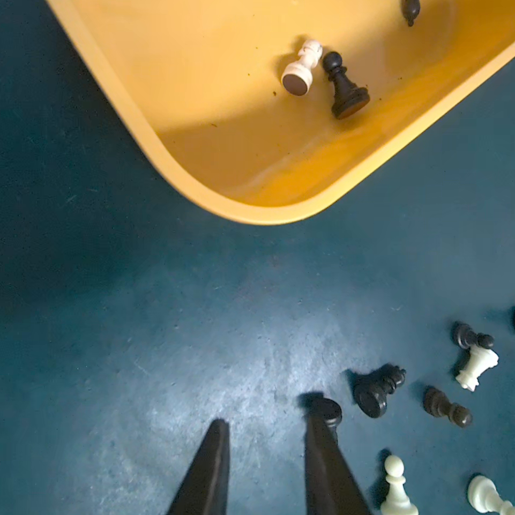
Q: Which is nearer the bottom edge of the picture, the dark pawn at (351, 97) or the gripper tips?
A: The gripper tips.
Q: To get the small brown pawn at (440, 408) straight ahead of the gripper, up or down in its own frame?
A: Down.
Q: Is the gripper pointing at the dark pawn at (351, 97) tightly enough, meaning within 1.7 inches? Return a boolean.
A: False
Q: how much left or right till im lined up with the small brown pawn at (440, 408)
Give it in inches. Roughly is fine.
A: Right 4 inches.
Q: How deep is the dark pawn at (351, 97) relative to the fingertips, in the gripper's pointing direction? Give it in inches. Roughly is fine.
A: 6 inches.
